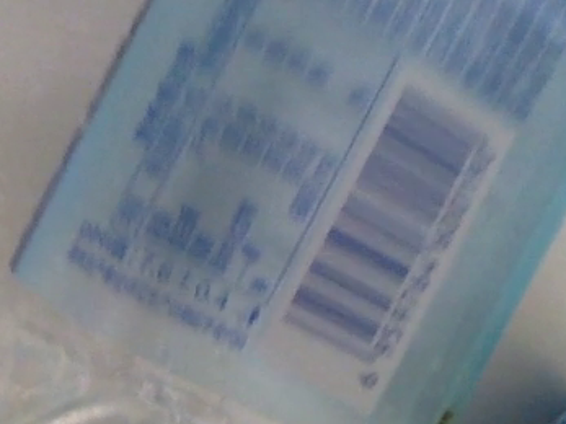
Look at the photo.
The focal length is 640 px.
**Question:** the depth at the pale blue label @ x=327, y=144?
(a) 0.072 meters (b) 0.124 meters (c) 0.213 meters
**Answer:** b

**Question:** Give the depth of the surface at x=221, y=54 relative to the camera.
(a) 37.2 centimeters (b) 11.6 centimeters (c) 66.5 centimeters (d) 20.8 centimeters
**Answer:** b

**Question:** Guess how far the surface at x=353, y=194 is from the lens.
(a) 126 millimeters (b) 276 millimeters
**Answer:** a

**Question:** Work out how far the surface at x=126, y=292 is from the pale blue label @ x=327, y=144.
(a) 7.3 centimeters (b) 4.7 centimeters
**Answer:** b

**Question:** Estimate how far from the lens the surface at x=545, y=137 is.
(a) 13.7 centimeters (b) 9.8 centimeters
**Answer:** a

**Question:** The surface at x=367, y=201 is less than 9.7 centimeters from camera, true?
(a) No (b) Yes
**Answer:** a

